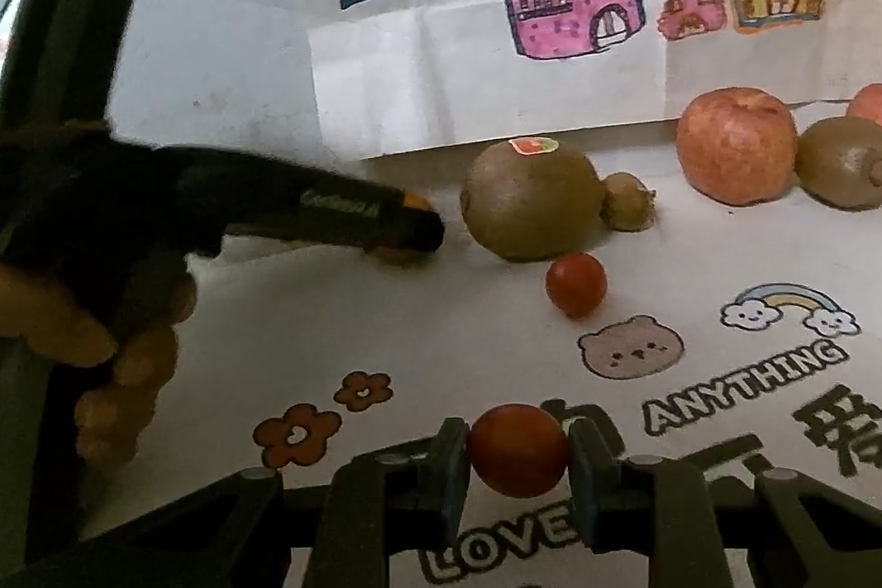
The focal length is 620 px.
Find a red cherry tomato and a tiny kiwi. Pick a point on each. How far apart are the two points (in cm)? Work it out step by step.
Red cherry tomato: pixel (518, 449), depth ≈ 12.3 cm
Tiny kiwi: pixel (627, 201), depth ≈ 28.7 cm
Difference in the image plane ≈ 8.9 cm
Depth difference = 28.7 − 12.3 = 16.4 cm
Total distance = √(difference in the image plane² + depth difference²) = √(8.9² + 16.4²) = 18.7 cm
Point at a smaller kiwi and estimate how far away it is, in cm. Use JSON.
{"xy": [845, 160], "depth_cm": 28.5}
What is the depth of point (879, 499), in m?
0.15
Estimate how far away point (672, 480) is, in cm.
8.8
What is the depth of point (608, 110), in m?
0.32
